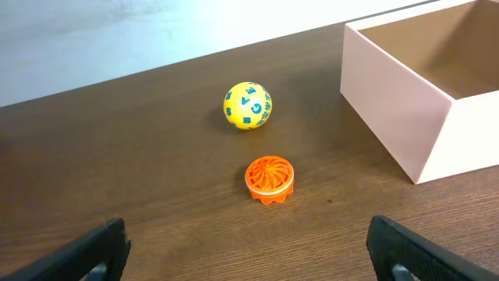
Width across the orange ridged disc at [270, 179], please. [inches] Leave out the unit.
2.0
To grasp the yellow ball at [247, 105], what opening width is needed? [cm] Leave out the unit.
6.5
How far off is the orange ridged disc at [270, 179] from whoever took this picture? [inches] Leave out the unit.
10.3
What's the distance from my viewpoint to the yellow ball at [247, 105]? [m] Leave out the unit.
0.318
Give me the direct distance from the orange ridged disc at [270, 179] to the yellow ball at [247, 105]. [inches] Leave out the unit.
4.1
